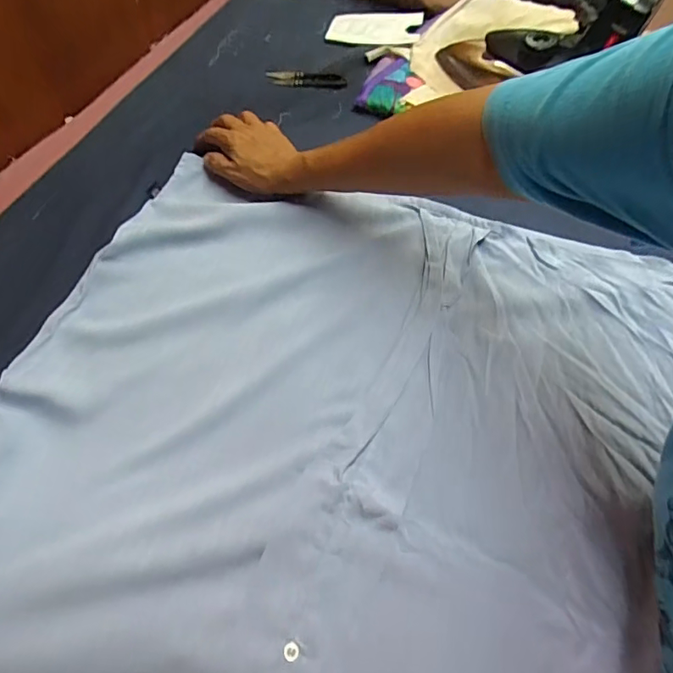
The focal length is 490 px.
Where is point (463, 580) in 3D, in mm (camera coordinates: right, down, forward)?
(88, 170, 344)

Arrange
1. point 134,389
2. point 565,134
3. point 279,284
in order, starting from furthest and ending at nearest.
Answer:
1. point 279,284
2. point 134,389
3. point 565,134

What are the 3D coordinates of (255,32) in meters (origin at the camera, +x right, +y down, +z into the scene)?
(-0.112, -0.417, 0.671)

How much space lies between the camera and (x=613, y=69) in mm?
253

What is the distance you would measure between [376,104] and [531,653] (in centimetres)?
55.5

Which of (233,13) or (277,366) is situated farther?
(233,13)

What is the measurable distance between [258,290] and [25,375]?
20.7cm

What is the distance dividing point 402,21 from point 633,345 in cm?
51.9

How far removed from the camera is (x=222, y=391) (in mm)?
409

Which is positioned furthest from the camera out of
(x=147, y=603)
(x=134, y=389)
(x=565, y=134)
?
(x=134, y=389)

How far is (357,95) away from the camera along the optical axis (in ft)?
2.011

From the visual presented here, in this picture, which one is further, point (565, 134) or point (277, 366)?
point (277, 366)

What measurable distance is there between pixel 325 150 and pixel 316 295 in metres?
0.135

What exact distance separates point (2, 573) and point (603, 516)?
416 millimetres

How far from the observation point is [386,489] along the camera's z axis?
373 millimetres

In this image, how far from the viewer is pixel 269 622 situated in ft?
1.067

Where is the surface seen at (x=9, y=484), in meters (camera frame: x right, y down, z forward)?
(-0.227, 0.103, 0.334)

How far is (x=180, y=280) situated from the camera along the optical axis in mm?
462

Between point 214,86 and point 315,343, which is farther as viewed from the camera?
point 214,86

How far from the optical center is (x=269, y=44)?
69.1 cm

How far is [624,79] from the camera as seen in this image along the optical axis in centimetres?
24.5

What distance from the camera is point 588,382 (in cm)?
42.8

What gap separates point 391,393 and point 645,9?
1.380ft
